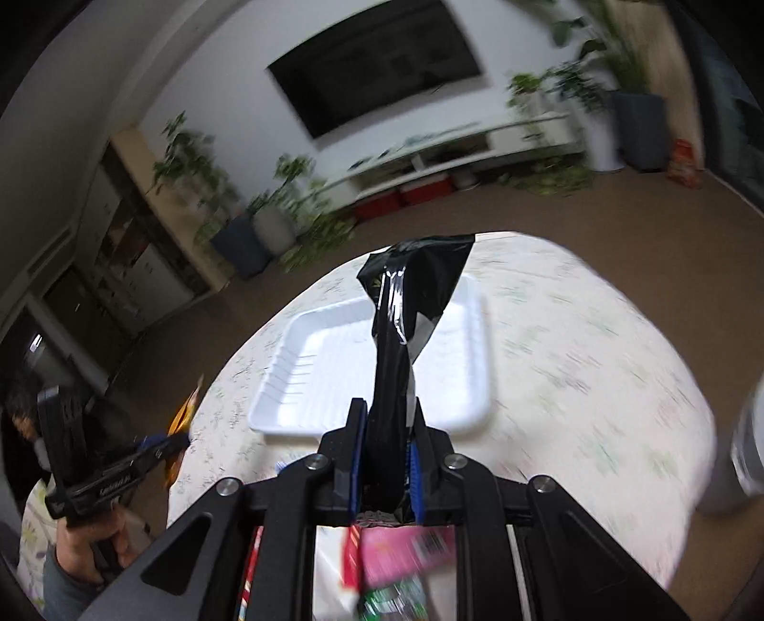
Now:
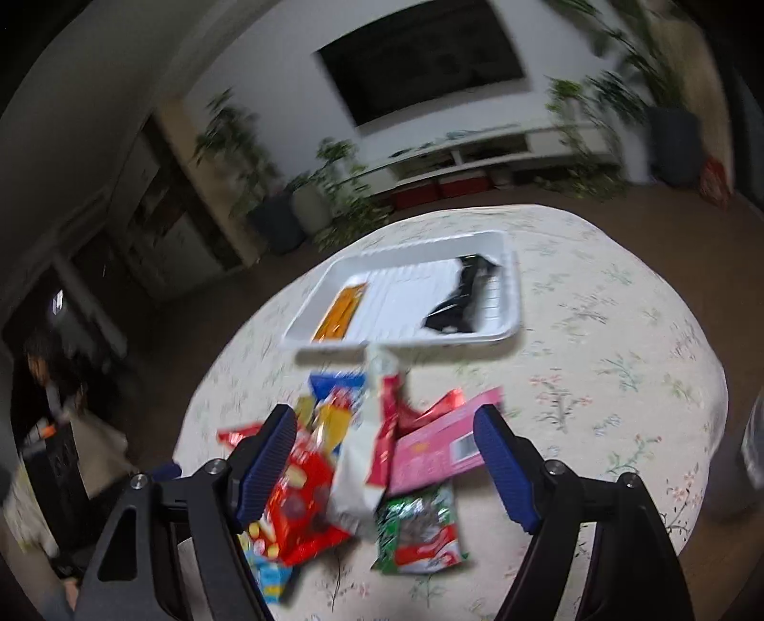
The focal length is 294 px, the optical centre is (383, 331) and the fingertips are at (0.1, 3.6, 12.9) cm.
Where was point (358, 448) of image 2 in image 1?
[328, 555]
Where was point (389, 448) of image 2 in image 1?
[357, 552]
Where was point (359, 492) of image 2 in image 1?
[335, 596]
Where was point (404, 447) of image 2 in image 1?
[371, 548]
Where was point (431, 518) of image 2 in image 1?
[406, 615]
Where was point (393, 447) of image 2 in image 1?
[360, 550]
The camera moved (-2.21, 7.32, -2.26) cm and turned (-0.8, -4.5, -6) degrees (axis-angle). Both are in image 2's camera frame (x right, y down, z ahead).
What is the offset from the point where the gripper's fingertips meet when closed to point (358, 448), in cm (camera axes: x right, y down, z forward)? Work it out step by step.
Match in image 1: (328, 555)
Lens distortion: too large to triangulate
Depth ~ 19.9 cm
Right of the camera ~ -1.8 cm
Down from the camera ~ 8.4 cm
From the fingertips = (right, down, depth) - fingertips = (-1.8, 8.4, 19.9) - (0.1, 3.6, 12.9) = (-1.9, 4.8, 7.0) cm
Between the fingers? no
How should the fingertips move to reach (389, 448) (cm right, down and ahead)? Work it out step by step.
Match in image 1: (357, 552)
Lens distortion: too large to triangulate
Depth ~ 19.3 cm
Right of the camera ~ 0.5 cm
Down from the camera ~ 8.1 cm
From the fingertips = (right, down, depth) - fingertips = (0.5, 8.1, 19.3) - (0.1, 3.6, 12.9) = (0.4, 4.5, 6.4) cm
Between the fingers? no
